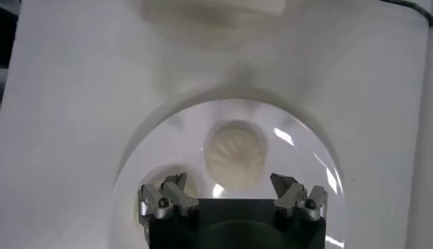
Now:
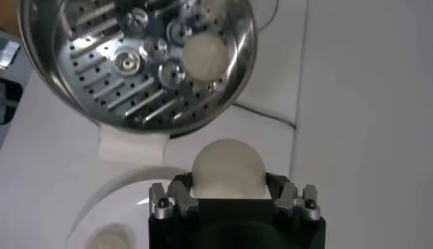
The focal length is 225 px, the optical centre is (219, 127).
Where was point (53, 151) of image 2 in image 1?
[78, 64]
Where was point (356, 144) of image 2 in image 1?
out of view
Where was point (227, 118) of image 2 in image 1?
[325, 11]
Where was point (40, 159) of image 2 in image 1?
[64, 76]
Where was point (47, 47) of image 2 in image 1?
out of view
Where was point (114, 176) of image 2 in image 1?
[166, 100]
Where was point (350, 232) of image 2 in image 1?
out of view
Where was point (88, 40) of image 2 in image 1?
out of view
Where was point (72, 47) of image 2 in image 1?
out of view
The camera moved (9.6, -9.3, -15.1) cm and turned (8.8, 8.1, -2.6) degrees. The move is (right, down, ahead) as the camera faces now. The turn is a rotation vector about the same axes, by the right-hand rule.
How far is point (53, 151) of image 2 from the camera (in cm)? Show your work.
In image 1: (78, 64)
Lens distortion: small
With the camera's turn undone = (78, 64) rotated by (-8.8, -8.1, 2.6) degrees = (38, 88)
Disparity in y = 88 - 151 = -63 px
Pixels from centre = 88 - 127 = -39 px
Depth = (focal length * move down - pixels from centre * move ahead) / disparity = (225 * (-9.3) - (-39) * (-15.1)) / (-63) = (-2092.5 - 588.9) / (-63) = -2681.4 / (-63) = 42.6 cm
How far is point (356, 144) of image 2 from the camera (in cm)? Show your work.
In image 1: out of view, so can't triangulate
Estimated depth ~ 60.4 cm
